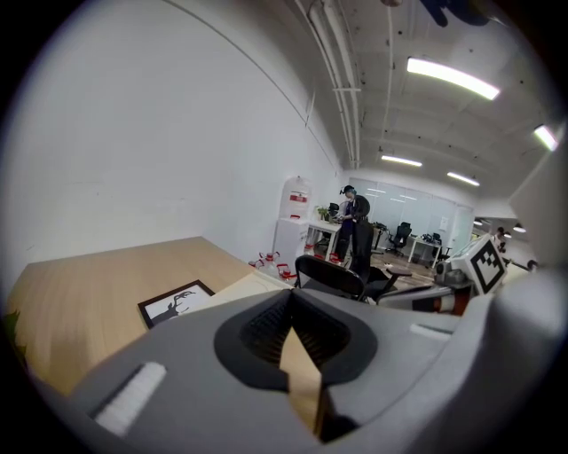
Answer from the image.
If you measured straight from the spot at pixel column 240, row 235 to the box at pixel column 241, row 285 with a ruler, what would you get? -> Just about 79.7 centimetres.
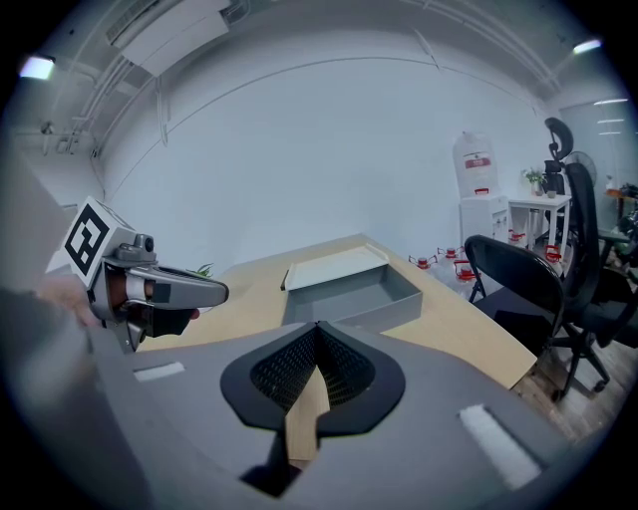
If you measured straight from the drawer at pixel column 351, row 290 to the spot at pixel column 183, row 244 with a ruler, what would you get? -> Just about 146.7 centimetres.
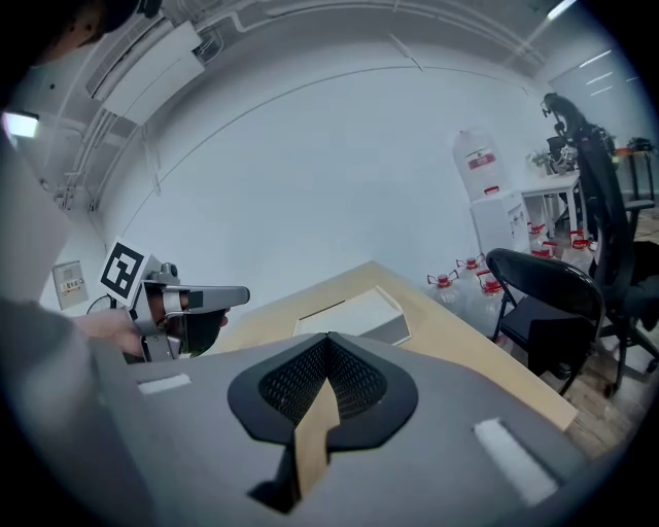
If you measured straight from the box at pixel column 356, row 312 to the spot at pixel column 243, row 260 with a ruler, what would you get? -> Just about 92.2 centimetres.
